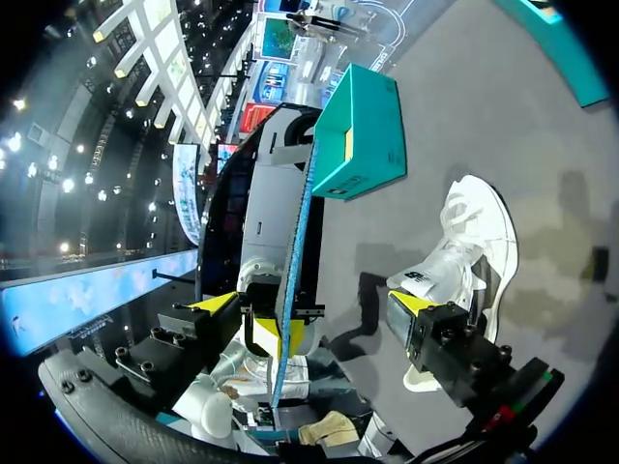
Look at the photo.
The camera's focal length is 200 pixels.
Question: Estimate the camera's range to the shoe seen at [464, 251].
Answer: 0.18 m

Question: I'd like the distance from the camera to point [349, 262].
Answer: 0.67 m

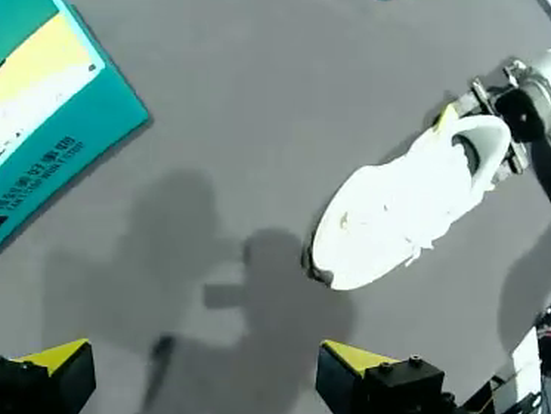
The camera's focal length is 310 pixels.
Question: Estimate the camera's range to point [129, 330].
Answer: 0.35 m

Question: I'd like the distance from the camera to the shoe seen at [408, 197].
Answer: 0.30 m

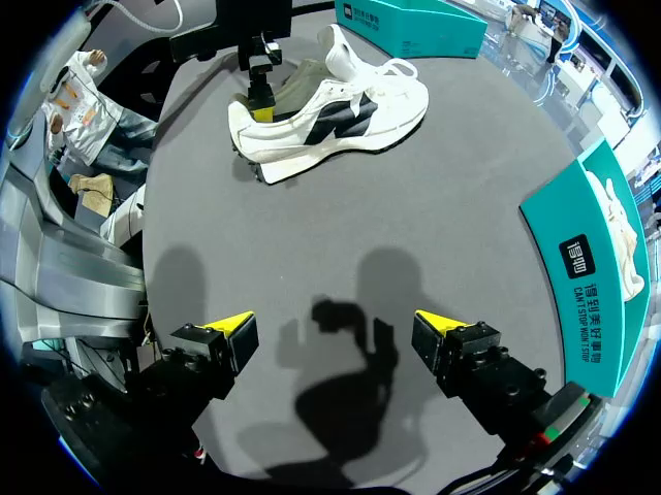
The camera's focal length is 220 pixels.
Question: Estimate the camera's range to the white shoe seen at [341, 114].
Answer: 0.22 m

Question: I'd like the distance from the camera to point [440, 240].
Answer: 0.25 m

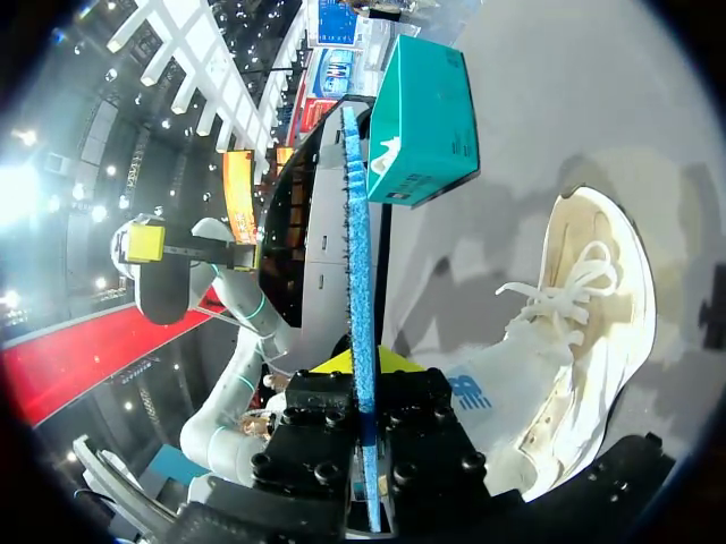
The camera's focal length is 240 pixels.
Question: Estimate the camera's range to point [361, 337].
Answer: 0.07 m

Question: I'd like the distance from the camera to point [334, 254].
Answer: 2.53 m

